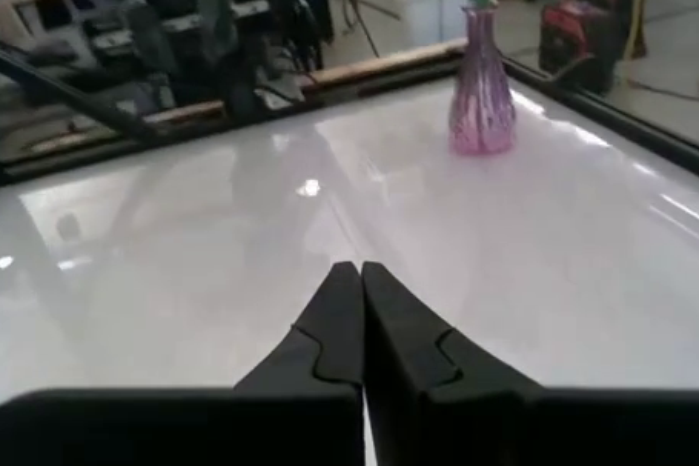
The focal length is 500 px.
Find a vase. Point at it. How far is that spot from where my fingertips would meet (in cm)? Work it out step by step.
Where the fingertips would meet: at (362, 288), depth: about 10.9 cm
Vase: at (481, 109), depth: about 51.0 cm
Forward = object depth - fingertip depth = 51.0 - 10.9 = 40.1 cm
Right of the fingertips: about 16.2 cm
Down from the fingertips: about -11.6 cm
Straight-line distance = sqrt(forward^2 + right^2 + down^2) = sqrt(40.1^2 + 16.2^2 + (-11.6)^2) = 44.8 cm
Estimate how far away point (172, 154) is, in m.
0.688
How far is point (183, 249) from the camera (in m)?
0.480
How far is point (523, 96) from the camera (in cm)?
63.8
